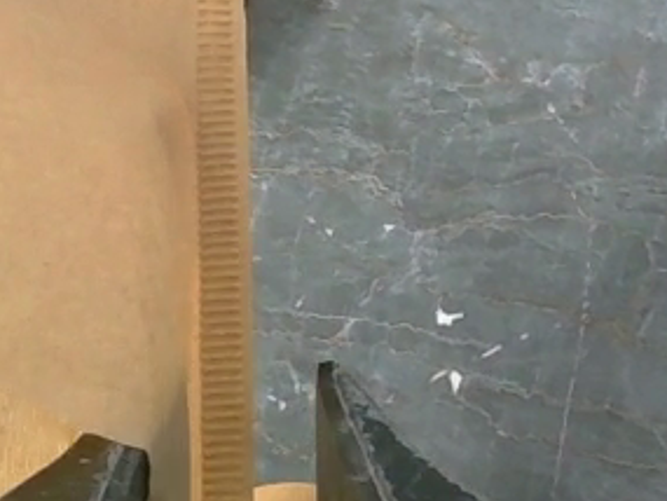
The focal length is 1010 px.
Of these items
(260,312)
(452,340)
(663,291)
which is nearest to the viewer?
(663,291)

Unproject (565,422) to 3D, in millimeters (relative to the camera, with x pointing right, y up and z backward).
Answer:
(82, -61, -365)

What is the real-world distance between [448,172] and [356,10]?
0.308 ft

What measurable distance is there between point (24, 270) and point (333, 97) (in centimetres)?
34.5

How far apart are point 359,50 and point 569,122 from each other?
102mm

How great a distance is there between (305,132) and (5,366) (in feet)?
1.14

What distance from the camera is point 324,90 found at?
0.45 metres

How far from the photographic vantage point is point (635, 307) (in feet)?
1.21

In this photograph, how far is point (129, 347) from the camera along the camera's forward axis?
0.377 ft

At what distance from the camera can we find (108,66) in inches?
4.93

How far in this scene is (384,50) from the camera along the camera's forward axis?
0.45 meters

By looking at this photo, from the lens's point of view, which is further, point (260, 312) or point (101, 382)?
point (260, 312)

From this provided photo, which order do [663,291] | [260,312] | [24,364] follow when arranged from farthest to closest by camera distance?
[260,312]
[663,291]
[24,364]

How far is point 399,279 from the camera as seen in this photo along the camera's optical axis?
409 millimetres

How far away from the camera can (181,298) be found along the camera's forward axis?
12.0cm

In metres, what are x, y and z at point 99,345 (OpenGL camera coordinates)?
(-0.027, -0.011, -0.114)

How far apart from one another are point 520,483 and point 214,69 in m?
0.27

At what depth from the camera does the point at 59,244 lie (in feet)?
0.38

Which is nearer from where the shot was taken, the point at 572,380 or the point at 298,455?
the point at 572,380

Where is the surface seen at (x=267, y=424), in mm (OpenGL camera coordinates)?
(-27, -71, -410)

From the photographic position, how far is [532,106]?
0.41m

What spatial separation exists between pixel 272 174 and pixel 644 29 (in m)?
0.16

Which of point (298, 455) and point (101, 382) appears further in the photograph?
point (298, 455)
